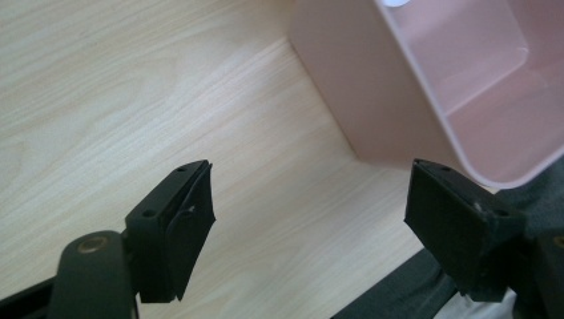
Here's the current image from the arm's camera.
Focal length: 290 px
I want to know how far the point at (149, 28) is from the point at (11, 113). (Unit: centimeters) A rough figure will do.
12
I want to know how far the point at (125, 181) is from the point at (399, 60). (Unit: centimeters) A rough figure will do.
20
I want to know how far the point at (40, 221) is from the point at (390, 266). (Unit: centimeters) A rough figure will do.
29
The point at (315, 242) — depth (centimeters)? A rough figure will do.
25
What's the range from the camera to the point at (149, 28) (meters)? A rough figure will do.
0.22
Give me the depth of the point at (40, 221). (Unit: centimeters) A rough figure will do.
21
